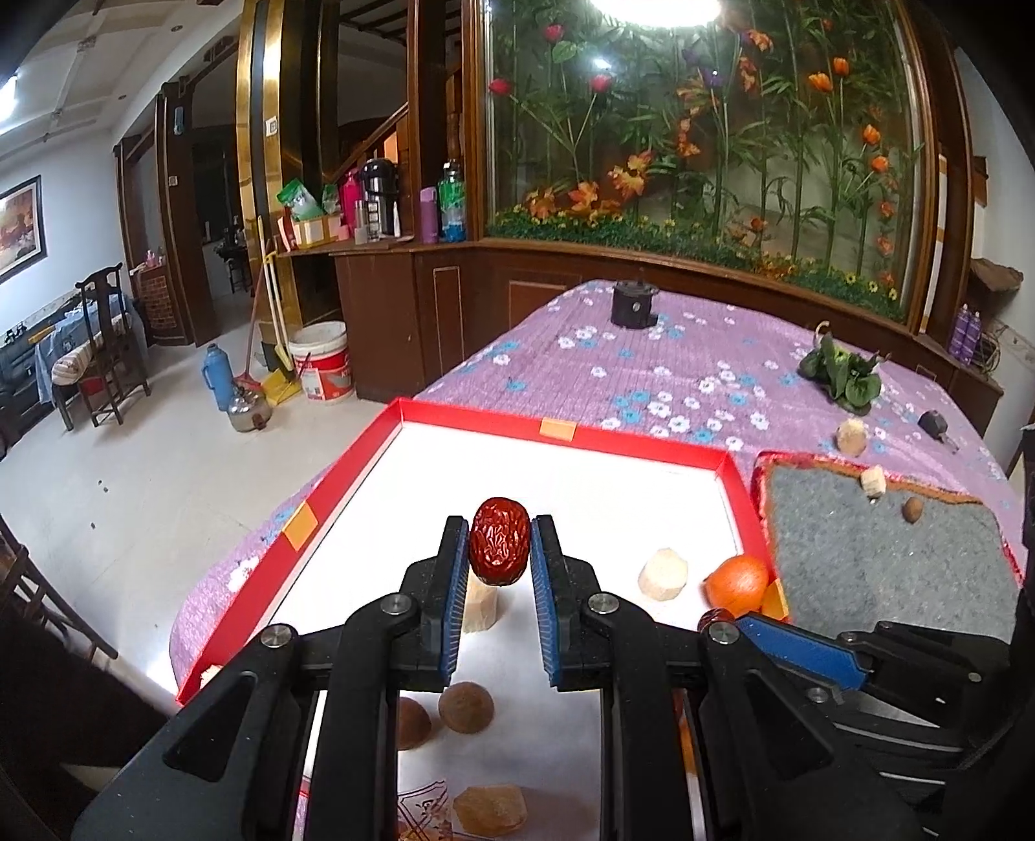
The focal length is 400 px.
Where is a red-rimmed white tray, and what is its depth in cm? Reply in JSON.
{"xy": [623, 497], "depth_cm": 25.4}
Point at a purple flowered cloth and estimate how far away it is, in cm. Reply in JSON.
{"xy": [709, 378], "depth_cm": 42.4}
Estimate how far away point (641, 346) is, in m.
0.500
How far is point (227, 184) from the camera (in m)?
3.191
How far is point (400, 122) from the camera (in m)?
1.366
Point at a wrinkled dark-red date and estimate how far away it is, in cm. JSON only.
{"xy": [497, 547], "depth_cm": 11.1}
